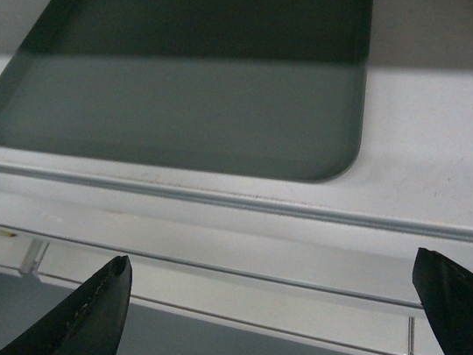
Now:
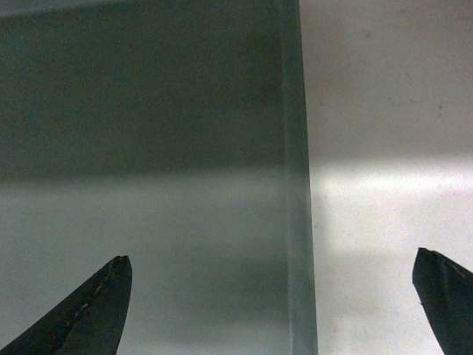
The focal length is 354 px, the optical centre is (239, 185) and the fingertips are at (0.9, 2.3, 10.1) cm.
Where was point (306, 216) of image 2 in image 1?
[362, 85]
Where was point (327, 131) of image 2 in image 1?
[380, 52]
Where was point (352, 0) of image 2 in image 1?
out of view
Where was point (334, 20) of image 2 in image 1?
[392, 2]
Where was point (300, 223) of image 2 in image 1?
[359, 87]
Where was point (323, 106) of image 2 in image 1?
[379, 41]
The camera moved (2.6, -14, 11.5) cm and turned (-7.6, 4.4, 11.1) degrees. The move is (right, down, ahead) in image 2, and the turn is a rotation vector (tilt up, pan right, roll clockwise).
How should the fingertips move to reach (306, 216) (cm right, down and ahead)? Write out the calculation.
In image 1: (362, 85)
Lens distortion: small
With the camera's turn undone = (362, 85) rotated by (7.6, -4.4, -11.1) degrees = (311, 15)
Shift in y = 15 − 216 = -201 px
Pixels from centre = 15 − 185 = -170 px
Depth = (focal length × move down − pixels from centre × move ahead) / shift = (354 × (-14) − (-170) × 11.5) / (-201) = (-4956 − (-1955)) / (-201) = -3001 / (-201) = 14.9 cm
Right of the camera = (x − centre x) × depth / focal length = (306 − 239) × 14.9 / 354 = 2.8 cm
Down from the camera = (y − centre y) × depth / focal length = (216 − 185) × 14.9 / 354 = 1.3 cm
Offset = (right, down, depth) − fingertips = (2.8, 1.3, 14.9) − (0.9, 2.3, 10.1) = (1.9, -1.0, 4.8) cm
Would closing now pinch that exact spot? no
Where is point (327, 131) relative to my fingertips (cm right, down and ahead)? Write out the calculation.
In image 1: (380, 52)
Lens distortion: small
With the camera's turn undone = (380, 52) rotated by (7.6, -4.4, -11.1) degrees = (324, -24)
Shift in y = -24 − 131 = -155 px
Pixels from centre = -24 − 185 = -209 px
Depth = (focal length × move down − pixels from centre × move ahead) / shift = (354 × (-14) − (-209) × 11.5) / (-155) = (-4956 − (-2403.5)) / (-155) = -2552.5 / (-155) = 16.5 cm
Right of the camera = (x − centre x) × depth / focal length = (327 − 239) × 16.5 / 354 = 4.1 cm
Down from the camera = (y − centre y) × depth / focal length = (131 − 185) × 16.5 / 354 = -2.5 cm
Offset = (right, down, depth) − fingertips = (4.1, -2.5, 16.5) − (0.9, 2.3, 10.1) = (3.2, -4.8, 6.4) cm
Would closing now pinch that exact spot? no
